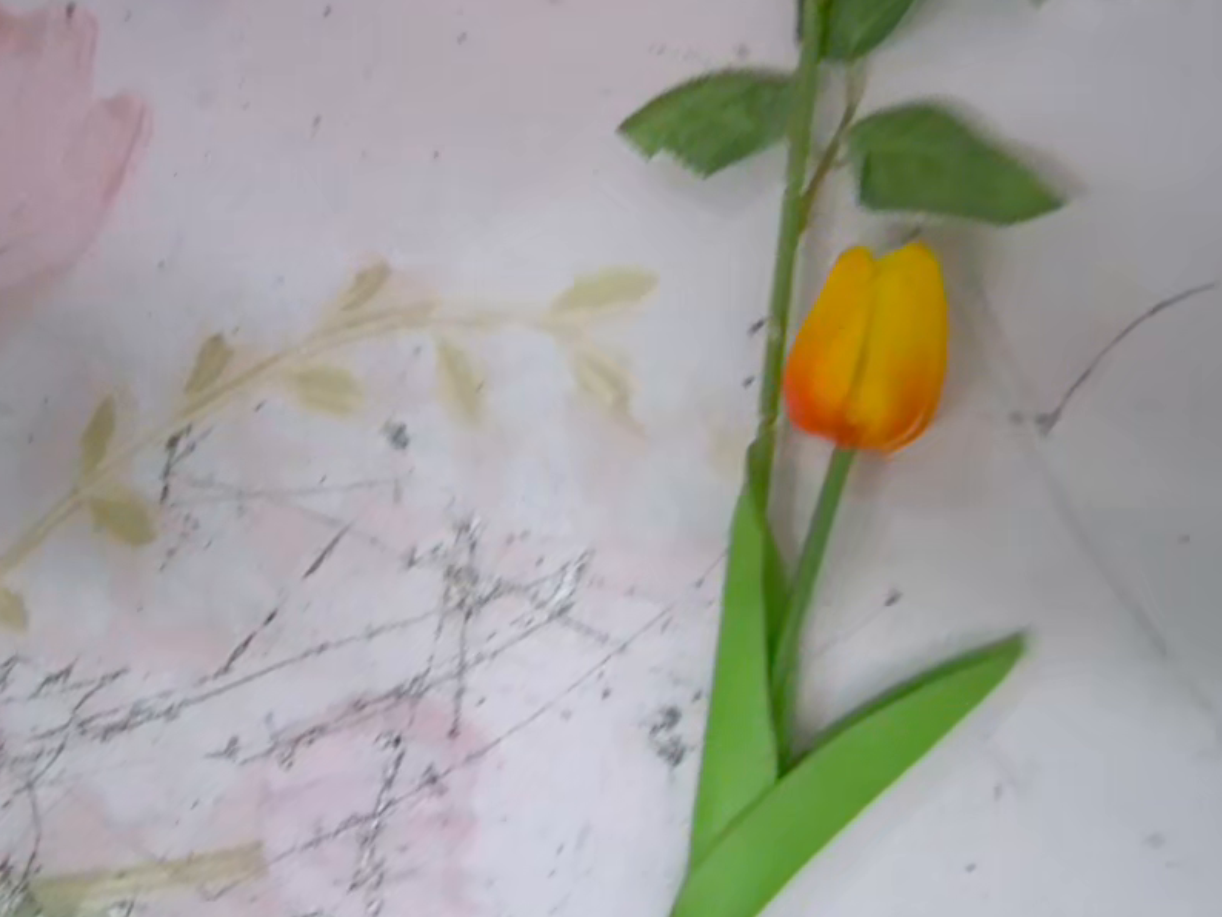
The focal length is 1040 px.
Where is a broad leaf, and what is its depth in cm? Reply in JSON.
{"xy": [934, 170], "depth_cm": 24.3}
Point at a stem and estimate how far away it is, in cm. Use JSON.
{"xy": [831, 490], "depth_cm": 23.9}
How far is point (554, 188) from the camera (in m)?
0.295
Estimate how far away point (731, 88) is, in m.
0.272
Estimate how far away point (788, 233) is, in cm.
25.9
